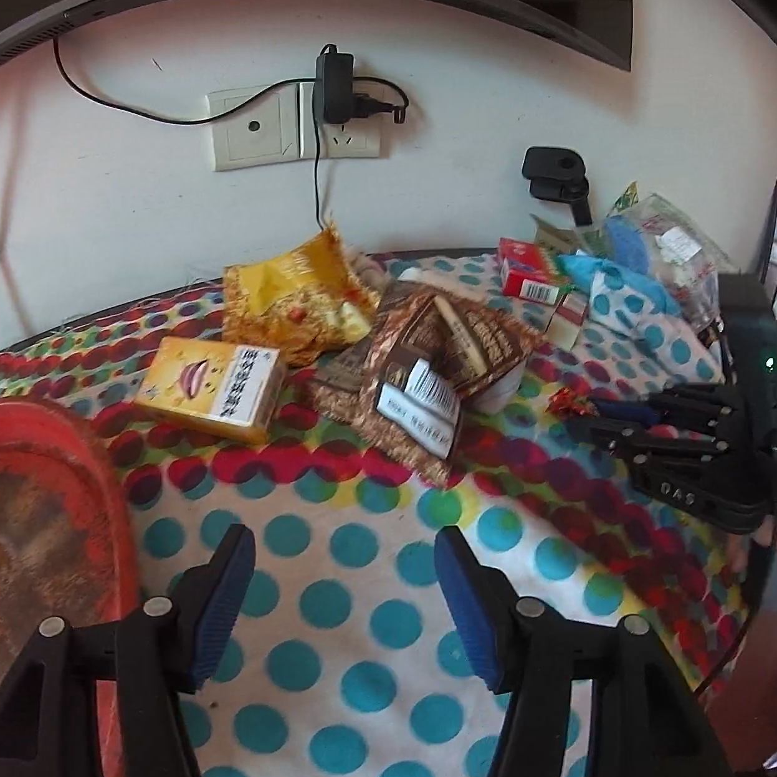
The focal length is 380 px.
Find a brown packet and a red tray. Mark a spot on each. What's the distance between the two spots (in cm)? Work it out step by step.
Brown packet: at (406, 410), depth ≈ 19.1 cm
Red tray: at (43, 477), depth ≈ 20.5 cm
Gap in the image plane ≈ 24.5 cm
Depth gap = 20.5 − 19.1 = 1.4 cm
Distance = √(gap in the image plane² + depth gap²) = √(24.5² + 1.4²) = 24.5 cm
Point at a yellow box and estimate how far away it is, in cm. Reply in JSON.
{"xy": [216, 387], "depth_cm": 21.4}
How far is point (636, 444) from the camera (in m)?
0.165
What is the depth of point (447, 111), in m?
0.302
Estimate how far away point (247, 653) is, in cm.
14.9
